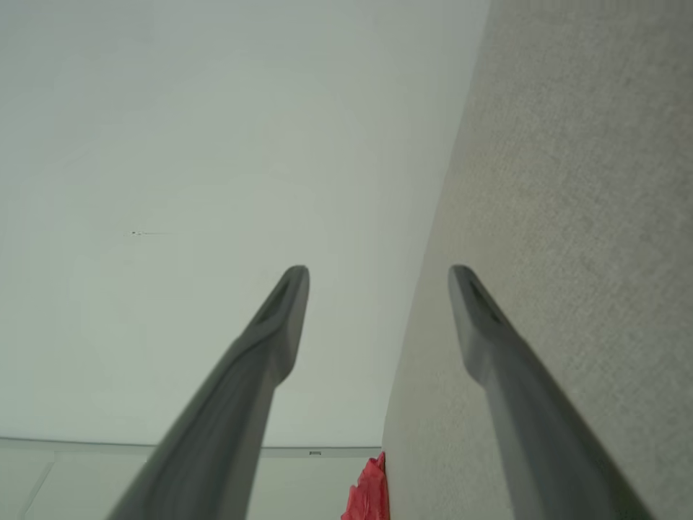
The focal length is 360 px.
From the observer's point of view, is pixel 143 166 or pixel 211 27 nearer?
pixel 211 27

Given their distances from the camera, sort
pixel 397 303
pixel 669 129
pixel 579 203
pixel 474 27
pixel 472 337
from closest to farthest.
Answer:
1. pixel 472 337
2. pixel 669 129
3. pixel 579 203
4. pixel 474 27
5. pixel 397 303

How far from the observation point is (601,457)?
0.05 metres

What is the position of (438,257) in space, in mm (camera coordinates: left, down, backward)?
(-100, -3, -376)

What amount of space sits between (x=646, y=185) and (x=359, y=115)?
504 mm

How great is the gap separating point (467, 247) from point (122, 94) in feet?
1.90

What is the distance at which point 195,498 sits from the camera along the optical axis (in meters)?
0.06

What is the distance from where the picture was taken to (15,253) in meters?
0.71

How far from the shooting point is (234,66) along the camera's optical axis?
53.7 centimetres

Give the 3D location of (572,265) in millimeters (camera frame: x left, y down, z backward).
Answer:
(-108, 3, -159)

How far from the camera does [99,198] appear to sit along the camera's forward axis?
2.146ft

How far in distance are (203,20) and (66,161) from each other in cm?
34.2

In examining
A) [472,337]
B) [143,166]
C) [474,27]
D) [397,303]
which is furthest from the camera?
[397,303]

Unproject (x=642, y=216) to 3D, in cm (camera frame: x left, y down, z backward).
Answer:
(-11.4, -1.7, -12.4)

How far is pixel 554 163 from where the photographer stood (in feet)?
0.58

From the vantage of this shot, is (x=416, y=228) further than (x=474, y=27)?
Yes

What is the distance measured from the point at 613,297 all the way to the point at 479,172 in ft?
0.53

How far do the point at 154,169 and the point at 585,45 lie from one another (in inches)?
25.59

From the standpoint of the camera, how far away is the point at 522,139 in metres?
0.21

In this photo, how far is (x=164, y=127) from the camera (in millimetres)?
587

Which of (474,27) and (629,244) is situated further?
(474,27)

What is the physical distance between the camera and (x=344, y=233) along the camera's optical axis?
2.271 feet

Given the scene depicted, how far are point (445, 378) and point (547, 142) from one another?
0.22m
